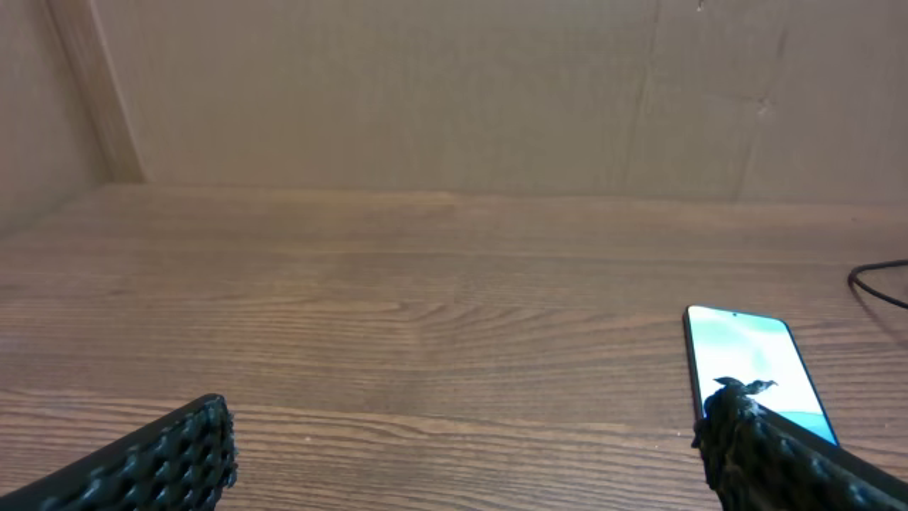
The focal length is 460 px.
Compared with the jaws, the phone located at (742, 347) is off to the right.
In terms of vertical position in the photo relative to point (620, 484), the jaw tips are further up.
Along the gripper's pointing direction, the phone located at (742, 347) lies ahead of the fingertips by 209 mm.
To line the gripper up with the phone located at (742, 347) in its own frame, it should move 216 mm right and 140 mm down.
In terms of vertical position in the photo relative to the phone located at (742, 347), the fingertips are further down.
